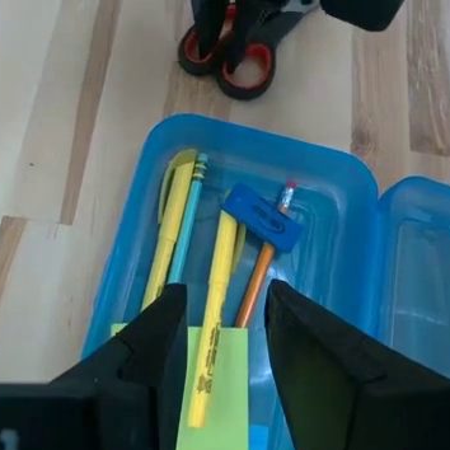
> Sideways adjustment for the thin light-blue stick? A rough figure will do.
Left by 1 cm
> How far is the thin light-blue stick from me, looking through this camera? A rough figure will do.
26 cm
> does the orange pencil fall within 8 cm of gripper tips
(yes/no)
No
> From the camera, how far is the small blue eraser? A rough figure will do.
25 cm
> Looking at the image, is the small blue eraser situated on the gripper's left or right?
Right
